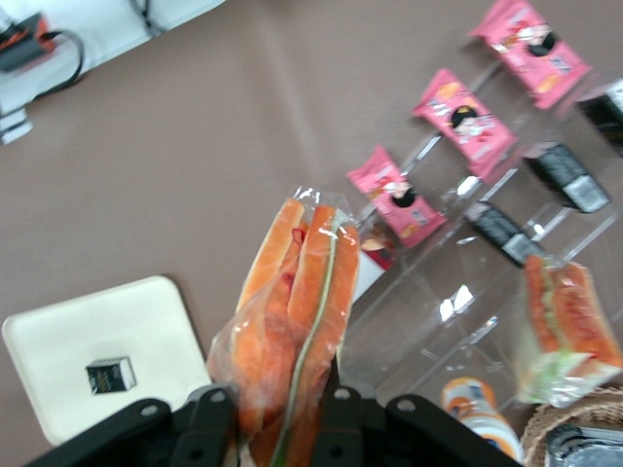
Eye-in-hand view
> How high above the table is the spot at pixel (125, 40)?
0 mm
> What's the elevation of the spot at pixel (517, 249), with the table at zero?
144 mm
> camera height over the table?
528 mm
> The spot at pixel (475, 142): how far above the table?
68 mm
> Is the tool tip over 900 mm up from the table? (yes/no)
No
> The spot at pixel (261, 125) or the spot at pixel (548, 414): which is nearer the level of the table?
The spot at pixel (261, 125)
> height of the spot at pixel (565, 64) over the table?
66 mm
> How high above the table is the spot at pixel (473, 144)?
68 mm
